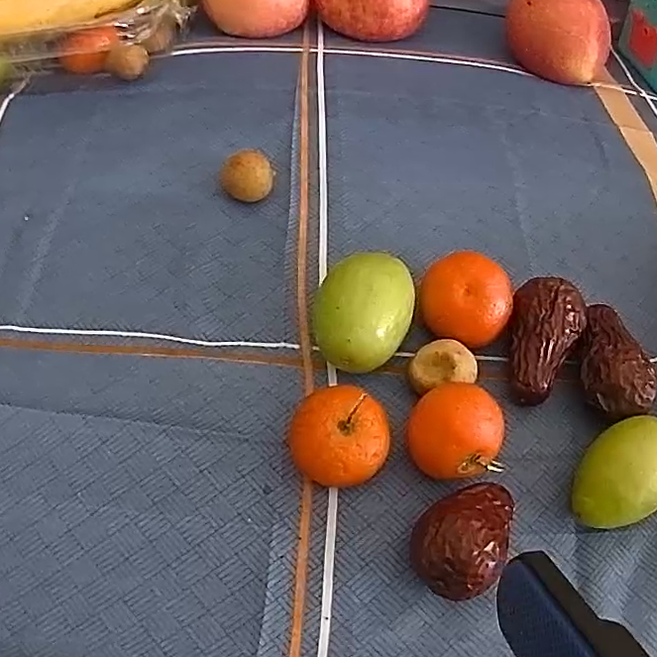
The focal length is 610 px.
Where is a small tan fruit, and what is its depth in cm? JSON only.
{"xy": [440, 364], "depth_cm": 22.2}
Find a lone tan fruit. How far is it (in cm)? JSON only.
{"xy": [247, 173], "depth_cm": 27.6}
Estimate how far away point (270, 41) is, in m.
0.362
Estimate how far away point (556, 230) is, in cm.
26.8
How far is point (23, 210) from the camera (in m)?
0.298
